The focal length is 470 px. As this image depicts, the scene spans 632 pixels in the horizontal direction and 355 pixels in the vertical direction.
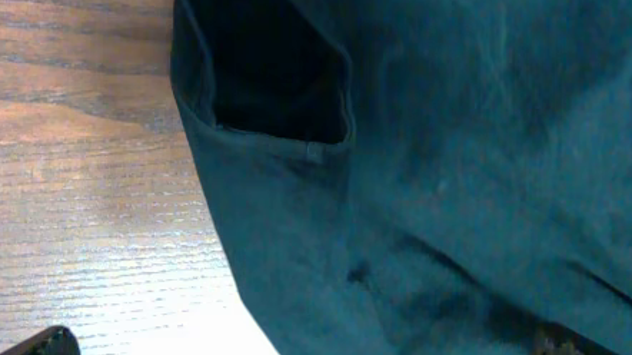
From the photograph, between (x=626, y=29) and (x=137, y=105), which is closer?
(x=137, y=105)

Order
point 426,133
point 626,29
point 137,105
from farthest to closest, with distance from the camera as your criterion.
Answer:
point 626,29 → point 426,133 → point 137,105

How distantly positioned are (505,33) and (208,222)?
16.0cm

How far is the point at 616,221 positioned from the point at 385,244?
0.117 meters

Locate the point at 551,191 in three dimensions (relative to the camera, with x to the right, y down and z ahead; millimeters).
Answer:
(110, 6, 222)

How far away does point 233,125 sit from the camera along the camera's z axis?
7.54 inches

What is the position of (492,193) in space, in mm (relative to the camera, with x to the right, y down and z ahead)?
(80, 8, 215)

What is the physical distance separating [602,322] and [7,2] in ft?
0.986

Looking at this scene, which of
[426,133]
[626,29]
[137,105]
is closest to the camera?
[137,105]

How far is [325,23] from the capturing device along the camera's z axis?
0.655 feet

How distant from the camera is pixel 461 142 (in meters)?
0.213

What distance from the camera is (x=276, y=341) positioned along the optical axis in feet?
0.650

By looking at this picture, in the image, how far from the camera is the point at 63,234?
17.9 centimetres

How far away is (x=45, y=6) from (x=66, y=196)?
75 millimetres

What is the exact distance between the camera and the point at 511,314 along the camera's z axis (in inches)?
8.67

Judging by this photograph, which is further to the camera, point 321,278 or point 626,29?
point 626,29

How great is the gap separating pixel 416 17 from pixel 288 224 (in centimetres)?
10.8

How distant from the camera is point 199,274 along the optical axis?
0.628ft

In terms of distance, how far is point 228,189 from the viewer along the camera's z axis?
19.2cm

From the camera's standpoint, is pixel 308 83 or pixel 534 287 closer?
pixel 308 83

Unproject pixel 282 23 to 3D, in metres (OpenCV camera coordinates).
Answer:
(-0.014, -0.065, 0.196)

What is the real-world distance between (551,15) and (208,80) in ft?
0.534

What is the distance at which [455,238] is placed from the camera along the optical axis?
213 mm
